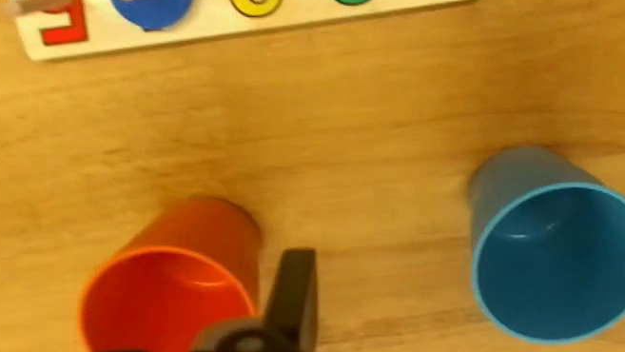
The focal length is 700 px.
Question: Estimate how far from the lens the spot at 276,31 is. Report lengths in mm.
Answer: 347mm.

Question: What's the depth to the spot at 330,106? Report lengths in mm.
Answer: 358mm.

Question: depth of the spot at 543,174
Report lengths in mm.
Answer: 301mm.

Question: between the spot at 549,326 and the spot at 57,348 which is further from camera
Answer: The spot at 57,348.

Question: What distance is the spot at 400,279 from the camera at? Report lengths in mm.
Answer: 391mm.

Question: The spot at 330,106 to the spot at 543,174, how far? Report lengths in mm.
Answer: 115mm.

Question: camera to the spot at 230,72 distance pls
Report lengths in mm.
Answer: 356mm.

